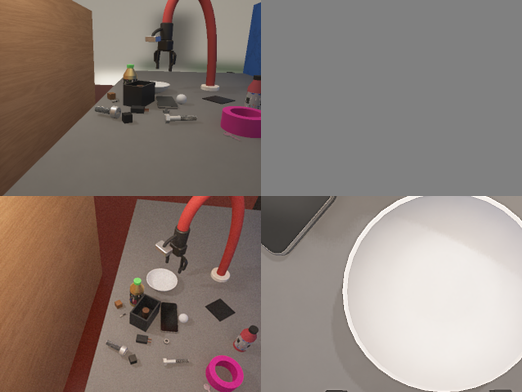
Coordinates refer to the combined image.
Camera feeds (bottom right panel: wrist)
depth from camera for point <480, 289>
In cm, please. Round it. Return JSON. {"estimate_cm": 23}
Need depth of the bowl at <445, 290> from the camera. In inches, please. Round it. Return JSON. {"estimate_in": 9}
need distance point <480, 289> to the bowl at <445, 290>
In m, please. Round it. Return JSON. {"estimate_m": 0.03}
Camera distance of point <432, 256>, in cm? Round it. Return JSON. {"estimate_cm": 23}
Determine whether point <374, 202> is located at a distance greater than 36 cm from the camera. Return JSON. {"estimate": false}
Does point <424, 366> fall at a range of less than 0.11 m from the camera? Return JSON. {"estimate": false}
